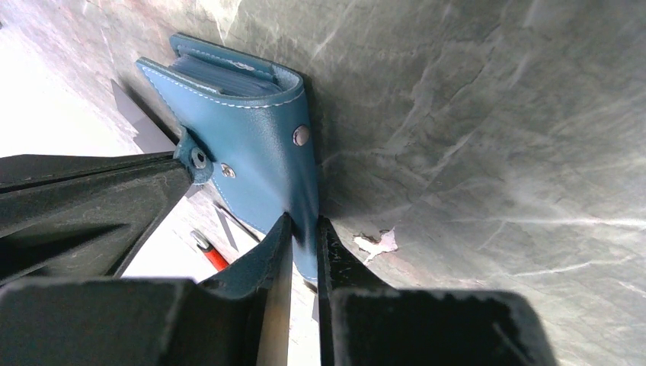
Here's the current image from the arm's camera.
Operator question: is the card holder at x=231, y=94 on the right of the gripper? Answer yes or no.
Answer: No.
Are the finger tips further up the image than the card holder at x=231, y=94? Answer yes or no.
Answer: No.
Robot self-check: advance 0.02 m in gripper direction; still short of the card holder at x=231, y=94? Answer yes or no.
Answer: No.
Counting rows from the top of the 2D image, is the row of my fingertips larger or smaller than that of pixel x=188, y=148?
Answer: Larger.
